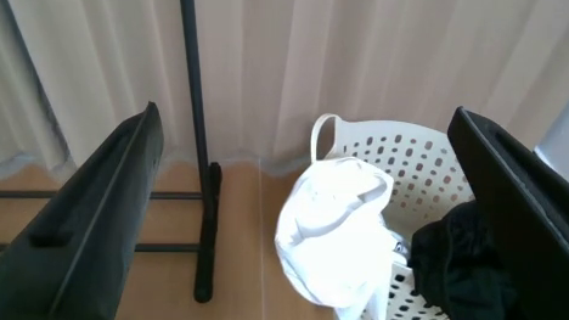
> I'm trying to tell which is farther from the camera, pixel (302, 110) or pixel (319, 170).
Pixel (302, 110).
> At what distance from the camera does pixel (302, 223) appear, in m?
0.690 meters.
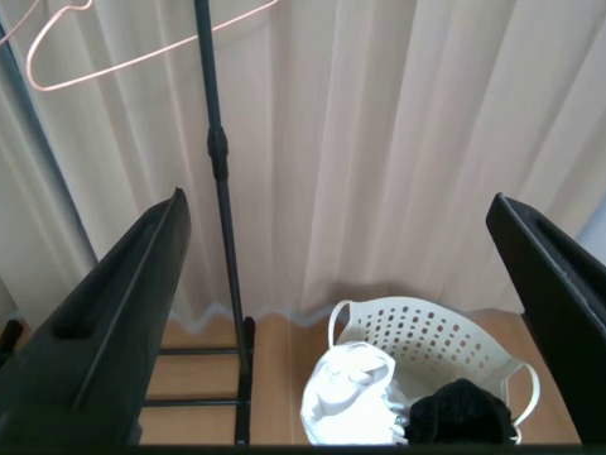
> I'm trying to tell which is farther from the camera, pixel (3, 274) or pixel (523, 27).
Pixel (3, 274).
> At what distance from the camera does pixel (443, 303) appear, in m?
1.427 meters.
